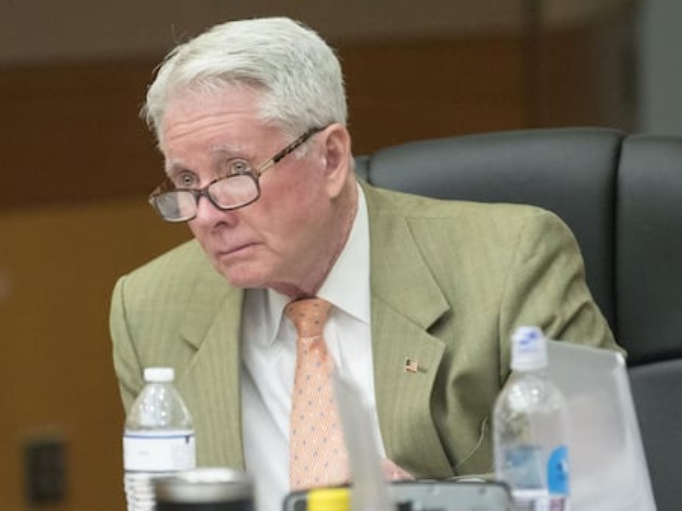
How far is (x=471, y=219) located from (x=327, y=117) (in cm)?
29

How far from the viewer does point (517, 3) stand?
1016cm

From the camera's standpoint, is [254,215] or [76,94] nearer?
[254,215]

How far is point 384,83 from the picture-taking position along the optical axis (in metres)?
9.91

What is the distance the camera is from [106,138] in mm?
9482

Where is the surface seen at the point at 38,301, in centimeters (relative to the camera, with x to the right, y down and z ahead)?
(-77, 12, 936)

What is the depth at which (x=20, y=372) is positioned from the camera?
30.8 feet

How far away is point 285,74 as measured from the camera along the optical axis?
5.05m

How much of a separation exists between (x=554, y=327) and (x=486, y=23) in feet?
17.1

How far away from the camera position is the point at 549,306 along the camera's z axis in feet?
16.5

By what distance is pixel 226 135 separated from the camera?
5.02 meters

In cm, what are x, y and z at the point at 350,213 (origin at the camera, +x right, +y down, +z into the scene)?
(1, -6, 542)

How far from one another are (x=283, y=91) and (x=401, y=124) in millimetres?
4903

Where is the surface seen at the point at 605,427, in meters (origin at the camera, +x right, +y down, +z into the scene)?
(0.28, 0.18, 3.93)

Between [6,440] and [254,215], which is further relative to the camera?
[6,440]

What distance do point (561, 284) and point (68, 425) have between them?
14.9 feet

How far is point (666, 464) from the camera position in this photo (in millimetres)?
5303

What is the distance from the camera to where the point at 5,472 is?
9395 millimetres

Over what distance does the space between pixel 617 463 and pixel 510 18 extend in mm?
6247

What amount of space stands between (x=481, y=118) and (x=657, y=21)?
0.59 metres

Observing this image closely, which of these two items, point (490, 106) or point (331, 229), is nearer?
point (331, 229)
